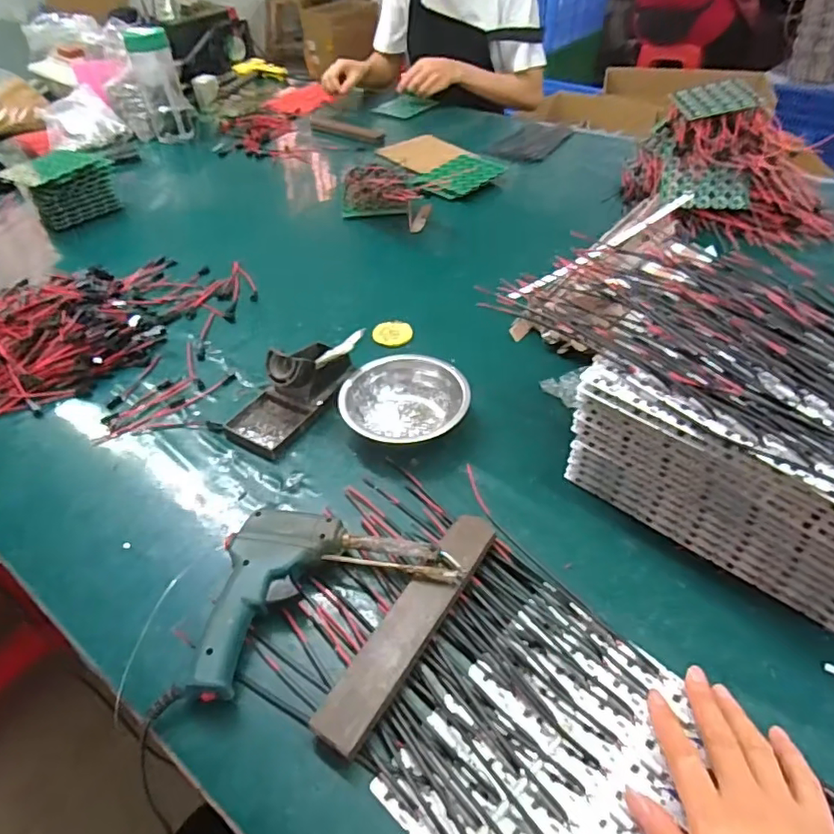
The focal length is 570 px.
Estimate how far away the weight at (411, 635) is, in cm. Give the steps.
Opposite edges: (481, 518), (327, 747)
Physical size ~ 20.7 cm
Size in pixels = sqrt((481 - 327)**2 + (747 - 518)**2) = 276 px
Depth = focal length * physical size / size in pixels = 570 * 20.7 / 276 = 42.8 cm
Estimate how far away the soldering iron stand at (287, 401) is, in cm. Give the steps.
Opposite edges: (320, 342), (254, 453)
Physical size ~ 13.6 cm
Size in pixels = sqrt((320 - 254)**2 + (453 - 342)**2) = 129 px
Depth = focal length * physical size / size in pixels = 570 * 13.6 / 129 = 60.1 cm
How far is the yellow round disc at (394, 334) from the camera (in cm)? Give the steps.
Opposite edges: (371, 334), (413, 334)
Physical size ~ 5.2 cm
Size in pixels = 413 - 371 = 42 px
Depth = focal length * physical size / size in pixels = 570 * 5.2 / 42 = 70.6 cm
